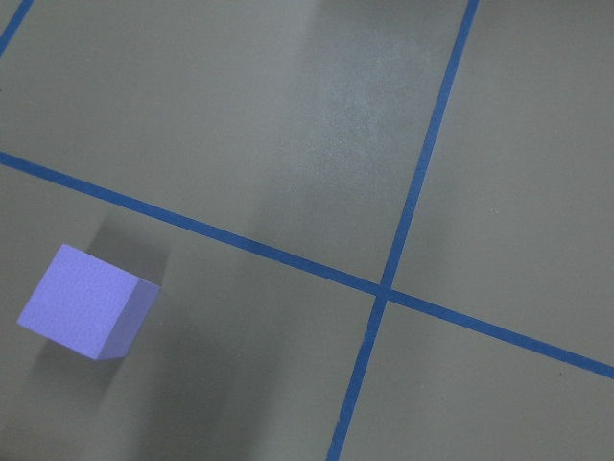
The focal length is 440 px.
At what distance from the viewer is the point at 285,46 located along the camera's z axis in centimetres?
42.8

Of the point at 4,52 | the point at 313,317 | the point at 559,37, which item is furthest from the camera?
the point at 559,37

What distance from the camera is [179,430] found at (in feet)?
1.14

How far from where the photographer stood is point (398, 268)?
39.0cm

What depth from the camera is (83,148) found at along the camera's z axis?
1.285 feet

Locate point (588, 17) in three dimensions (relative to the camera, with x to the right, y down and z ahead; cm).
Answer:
(29.5, -22.1, 46.1)

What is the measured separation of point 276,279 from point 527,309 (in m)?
0.22

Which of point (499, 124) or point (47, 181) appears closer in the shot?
point (47, 181)

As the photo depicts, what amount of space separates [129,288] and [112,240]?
0.08 m

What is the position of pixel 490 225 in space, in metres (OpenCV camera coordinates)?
(0.168, -0.003, 0.404)

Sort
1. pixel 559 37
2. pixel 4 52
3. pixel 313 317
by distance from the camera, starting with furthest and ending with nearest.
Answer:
pixel 559 37
pixel 4 52
pixel 313 317

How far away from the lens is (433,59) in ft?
1.44

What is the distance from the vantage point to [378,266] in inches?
15.30

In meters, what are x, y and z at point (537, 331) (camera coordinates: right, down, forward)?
(0.202, 0.090, 0.387)

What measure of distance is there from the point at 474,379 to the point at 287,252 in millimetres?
192

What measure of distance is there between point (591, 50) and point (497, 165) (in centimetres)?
17.1

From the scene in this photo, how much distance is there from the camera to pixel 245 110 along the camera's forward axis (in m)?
0.41

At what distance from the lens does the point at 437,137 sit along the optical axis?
41.9cm

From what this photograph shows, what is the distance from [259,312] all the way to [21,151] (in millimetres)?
252

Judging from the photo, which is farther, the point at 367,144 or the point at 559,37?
the point at 559,37

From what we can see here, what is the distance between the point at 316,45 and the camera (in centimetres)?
43.1

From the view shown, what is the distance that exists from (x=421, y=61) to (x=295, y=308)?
0.883ft
